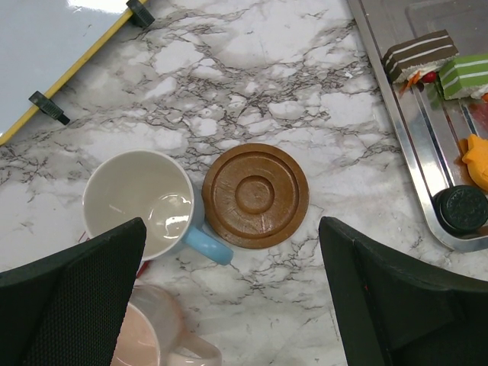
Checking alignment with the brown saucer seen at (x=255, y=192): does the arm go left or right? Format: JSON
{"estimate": "right"}
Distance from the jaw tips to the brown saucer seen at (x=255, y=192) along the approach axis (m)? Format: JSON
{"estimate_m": 0.113}
